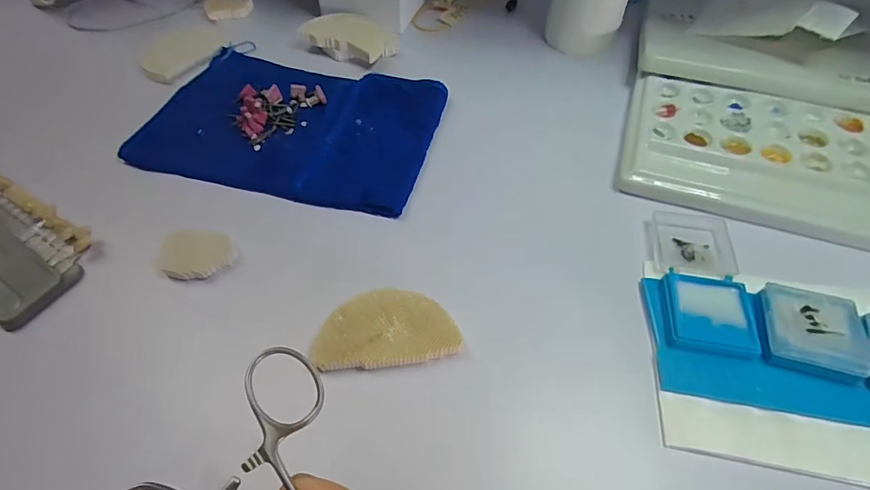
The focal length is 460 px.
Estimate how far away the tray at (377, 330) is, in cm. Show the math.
Edge pixels: (309, 351), (461, 332)
Real size ≈ 8.2 cm
Apparent size = √((461 − 309)² + (351 − 332)²) = 153 px
Depth = focal length × real size ÷ apparent size = 460 × 8.2 ÷ 153 = 24.7 cm
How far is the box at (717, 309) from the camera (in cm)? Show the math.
Edge pixels: (666, 329), (756, 329)
Real size ≈ 4.8 cm
Apparent size = 756 − 666 = 90 px
Depth = focal length × real size ÷ apparent size = 460 × 4.8 ÷ 90 = 24.5 cm
